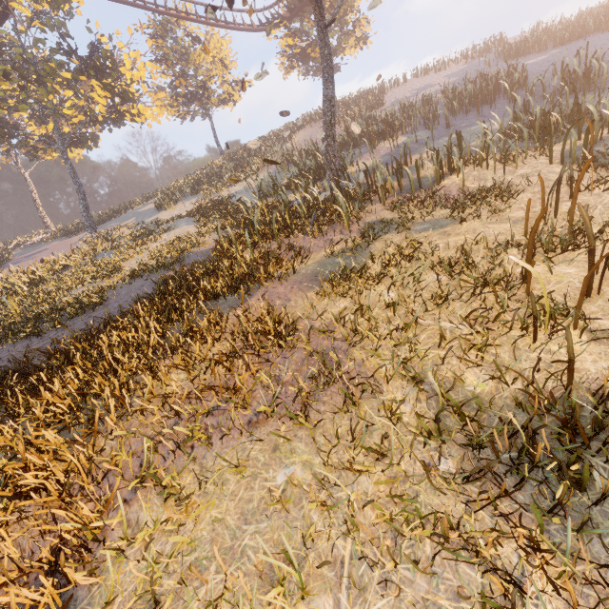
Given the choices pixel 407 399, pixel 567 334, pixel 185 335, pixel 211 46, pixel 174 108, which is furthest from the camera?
pixel 174 108

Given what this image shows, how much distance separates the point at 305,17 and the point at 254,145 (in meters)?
27.3

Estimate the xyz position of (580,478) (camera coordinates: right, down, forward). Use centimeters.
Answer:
(191, 120, 211)

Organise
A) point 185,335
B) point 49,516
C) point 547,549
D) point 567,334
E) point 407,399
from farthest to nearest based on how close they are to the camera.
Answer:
point 185,335 > point 49,516 > point 407,399 > point 567,334 > point 547,549

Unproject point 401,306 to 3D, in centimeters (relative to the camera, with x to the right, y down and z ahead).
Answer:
(154, 4, 484)

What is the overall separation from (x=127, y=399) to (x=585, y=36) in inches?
1374

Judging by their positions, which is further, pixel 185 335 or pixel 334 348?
pixel 185 335

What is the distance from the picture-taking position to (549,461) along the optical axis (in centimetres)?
247

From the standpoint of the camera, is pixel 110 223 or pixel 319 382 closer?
pixel 319 382

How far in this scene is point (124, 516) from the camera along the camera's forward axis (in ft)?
9.94

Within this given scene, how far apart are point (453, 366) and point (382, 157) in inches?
532

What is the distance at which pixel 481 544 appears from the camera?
2221 millimetres

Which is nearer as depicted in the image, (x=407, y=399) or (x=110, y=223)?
(x=407, y=399)

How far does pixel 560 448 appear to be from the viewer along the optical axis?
7.79 ft

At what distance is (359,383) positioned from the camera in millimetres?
3650

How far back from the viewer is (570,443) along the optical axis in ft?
8.29

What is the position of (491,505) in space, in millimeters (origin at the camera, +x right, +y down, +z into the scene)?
(1460, 1571, 2377)

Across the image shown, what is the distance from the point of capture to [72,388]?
5453mm

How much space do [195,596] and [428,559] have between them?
1.93 m

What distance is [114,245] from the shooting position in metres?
18.4

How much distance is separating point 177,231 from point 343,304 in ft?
47.4

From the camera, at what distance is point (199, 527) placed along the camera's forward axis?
296 centimetres

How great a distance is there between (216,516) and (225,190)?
24026 mm
